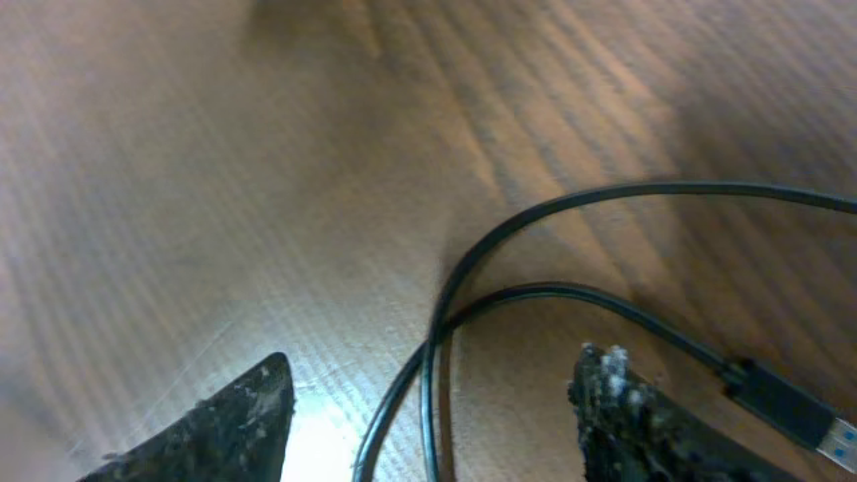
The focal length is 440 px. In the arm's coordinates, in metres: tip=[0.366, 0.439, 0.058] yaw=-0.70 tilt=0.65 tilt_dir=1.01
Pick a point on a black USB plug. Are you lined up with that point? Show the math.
Black USB plug: pixel (778, 402)
Where the gripper would land, going straight down: (442, 374)
Offset right in the picture ≈ 0.107 m
Offset up in the picture ≈ -0.007 m
Picture right, in the arm's axes = (cos(yaw), sin(yaw)) = (cos(-0.70), sin(-0.70)) = (0.765, -0.644)
Picture up, in the arm's axes = (-sin(yaw), cos(yaw)) = (0.644, 0.765)
Move = offset right × picture right + offset up × picture up = 0.107 × (0.765, -0.644) + (-0.007) × (0.644, 0.765) = (0.077, -0.074) m
Goal = tip + move = (0.366, 0.439) + (0.077, -0.074) = (0.443, 0.365) m
Length of the move = √(0.077² + (-0.074)²) = 0.107 m
Lined up (within 0.02 m)? 0.107 ≥ 0.02, so no
